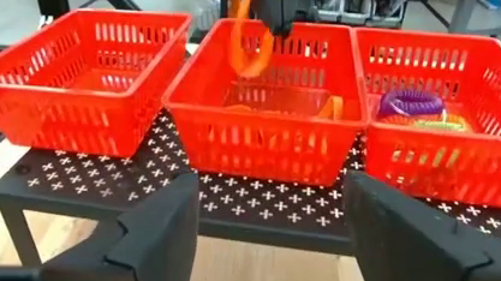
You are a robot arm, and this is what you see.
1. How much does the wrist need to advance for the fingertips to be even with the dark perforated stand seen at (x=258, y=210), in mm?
96 mm.
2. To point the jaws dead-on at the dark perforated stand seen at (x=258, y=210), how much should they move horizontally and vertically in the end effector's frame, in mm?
4 mm right / 72 mm down.
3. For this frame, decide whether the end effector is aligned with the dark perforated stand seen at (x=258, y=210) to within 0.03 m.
no
